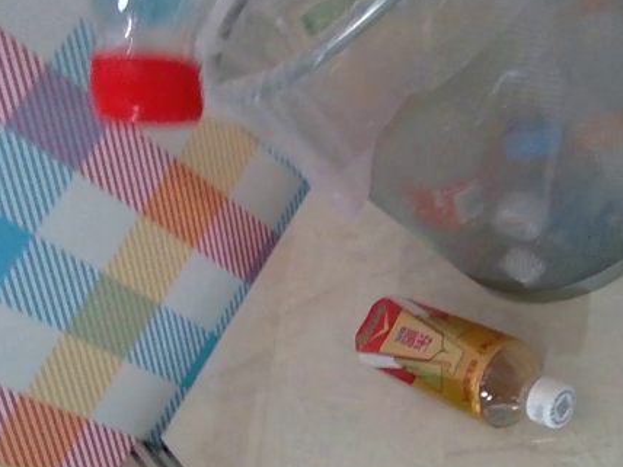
> Can you tell me whether the white cap at (552, 399) or the label is smaller in real life?
1. the white cap
2. the label
1.
> Consider the label. Is the white cap at (552, 399) to its right or its left in the image?
1. right
2. left
1.
